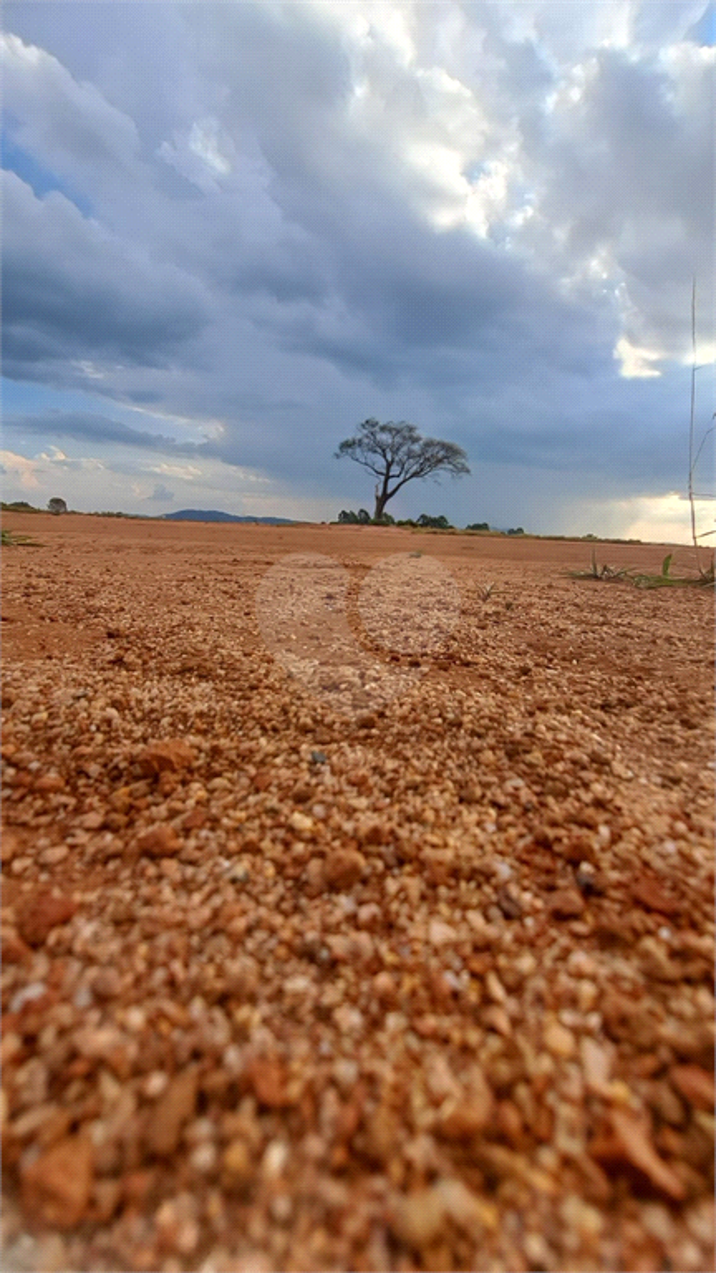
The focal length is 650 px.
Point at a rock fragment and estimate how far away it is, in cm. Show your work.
Location: (60, 1182)
Edges: (43, 1224), (78, 1136)
Size in pixels = sqrt((78 - 43)**2 + (1224 - 1136)**2) = 95 px
Real size ~ 1.3 cm
Distance = focal length * real size / size in pixels = 650 * 1.3 / 95 = 8.9 cm
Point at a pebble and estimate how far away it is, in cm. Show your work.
Location: (171, 1113)
Edges: (153, 1152), (193, 1066)
Size in pixels = sqrt((193 - 153)**2 + (1152 - 1066)**2) = 95 px
Real size ~ 1.4 cm
Distance = focal length * real size / size in pixels = 650 * 1.4 / 95 = 9.6 cm
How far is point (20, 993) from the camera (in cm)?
11.4
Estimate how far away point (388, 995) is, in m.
0.118
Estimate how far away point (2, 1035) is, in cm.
10.7
